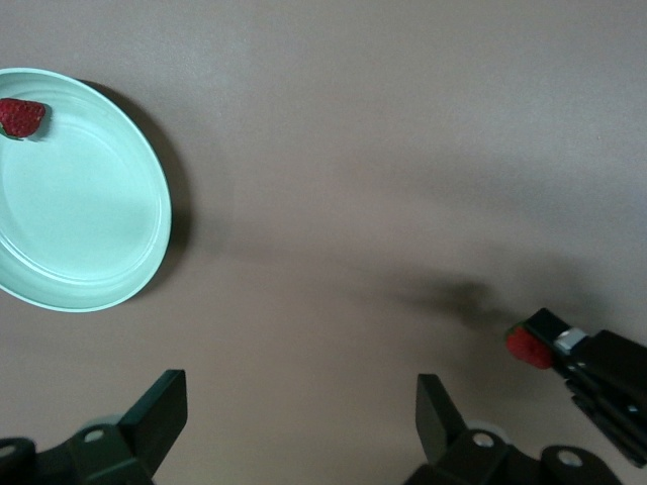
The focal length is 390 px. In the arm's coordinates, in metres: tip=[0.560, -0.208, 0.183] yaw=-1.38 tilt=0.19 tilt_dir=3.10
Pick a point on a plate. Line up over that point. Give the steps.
Plate: at (86, 201)
Spot straight below the gripper: (323, 259)
Gap right in the picture ≈ -0.202 m
Gap up in the picture ≈ 0.056 m
Picture right, in the arm's axes = (cos(yaw), sin(yaw)) = (cos(-1.38), sin(-1.38)) = (0.190, -0.982)
Picture up, in the arm's axes = (-sin(yaw), cos(yaw)) = (0.982, 0.190)
Move = gap right × picture right + gap up × picture up = -0.202 × (0.190, -0.982) + 0.056 × (0.982, 0.190) = (0.017, 0.209) m
Target = tip + move = (0.560, -0.208) + (0.017, 0.209) = (0.577, 0.001) m
Distance to move = √(0.017² + 0.209²) = 0.210 m
Lined up already (within 0.02 m)? 0.210 ≥ 0.02, so no
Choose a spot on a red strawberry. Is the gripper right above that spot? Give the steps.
Red strawberry: at (21, 116)
Spot straight below the gripper: (323, 259)
Gap right in the picture ≈ -0.228 m
Gap up in the picture ≈ 0.124 m
Picture right, in the arm's axes = (cos(yaw), sin(yaw)) = (cos(-1.38), sin(-1.38)) = (0.190, -0.982)
Picture up, in the arm's axes = (-sin(yaw), cos(yaw)) = (0.982, 0.190)
Move = gap right × picture right + gap up × picture up = -0.228 × (0.190, -0.982) + 0.124 × (0.982, 0.190) = (0.078, 0.247) m
Target = tip + move = (0.560, -0.208) + (0.078, 0.247) = (0.638, 0.039) m
Distance to move = √(0.078² + 0.247²) = 0.259 m
Lined up (within 0.02 m)? 0.259 ≥ 0.02, so no
